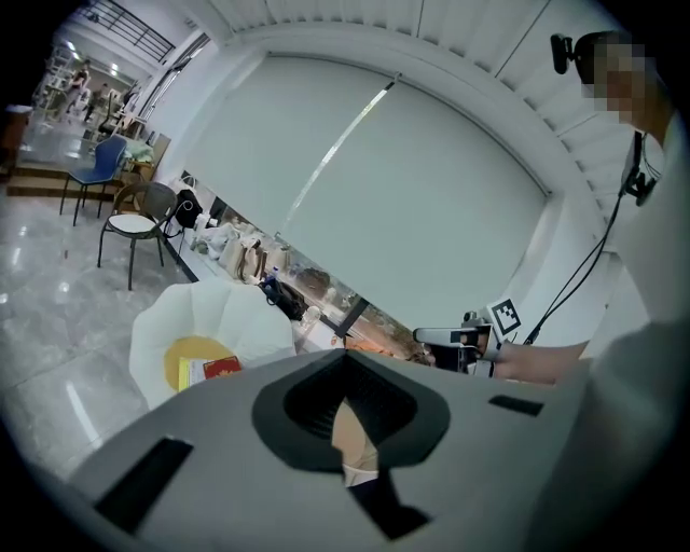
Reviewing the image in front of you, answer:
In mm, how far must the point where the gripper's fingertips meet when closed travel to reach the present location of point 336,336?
1207

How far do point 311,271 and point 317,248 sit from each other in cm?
55.7

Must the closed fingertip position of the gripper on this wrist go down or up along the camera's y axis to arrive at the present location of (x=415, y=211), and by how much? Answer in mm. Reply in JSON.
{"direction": "up", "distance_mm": 479}

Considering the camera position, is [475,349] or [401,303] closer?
[475,349]

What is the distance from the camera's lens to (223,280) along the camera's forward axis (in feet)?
2.70

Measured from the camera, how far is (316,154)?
3.511 ft

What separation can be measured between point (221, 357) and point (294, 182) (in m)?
1.25

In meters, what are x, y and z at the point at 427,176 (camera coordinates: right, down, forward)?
(0.592, -0.694, 0.987)

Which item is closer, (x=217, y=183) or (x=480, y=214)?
(x=480, y=214)

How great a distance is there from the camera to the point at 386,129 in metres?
0.98

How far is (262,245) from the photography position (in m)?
1.24

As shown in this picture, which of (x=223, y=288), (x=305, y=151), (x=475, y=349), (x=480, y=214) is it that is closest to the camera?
(x=475, y=349)

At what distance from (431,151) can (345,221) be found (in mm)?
852

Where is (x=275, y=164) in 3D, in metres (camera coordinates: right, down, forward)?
(-0.556, -0.885, 1.118)

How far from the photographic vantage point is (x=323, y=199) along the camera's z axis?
1104 mm

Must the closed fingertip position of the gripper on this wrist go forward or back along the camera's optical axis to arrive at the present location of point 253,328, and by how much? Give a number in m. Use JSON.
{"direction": "forward", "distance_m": 0.660}

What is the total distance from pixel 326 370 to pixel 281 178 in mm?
1399

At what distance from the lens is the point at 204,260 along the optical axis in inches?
41.88

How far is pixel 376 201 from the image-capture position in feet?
3.47

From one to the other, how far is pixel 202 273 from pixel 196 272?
0.266 ft

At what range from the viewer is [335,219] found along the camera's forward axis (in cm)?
110.9

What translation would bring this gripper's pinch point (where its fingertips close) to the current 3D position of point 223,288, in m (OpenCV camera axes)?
(-0.691, 0.031, 0.690)

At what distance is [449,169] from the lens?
956mm

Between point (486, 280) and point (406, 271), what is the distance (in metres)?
0.67

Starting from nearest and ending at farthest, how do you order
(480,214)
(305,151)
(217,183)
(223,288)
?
1. (223,288)
2. (480,214)
3. (305,151)
4. (217,183)

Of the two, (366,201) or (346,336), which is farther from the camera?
(346,336)

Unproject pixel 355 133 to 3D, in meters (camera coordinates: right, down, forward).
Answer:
(0.083, -1.070, 1.012)
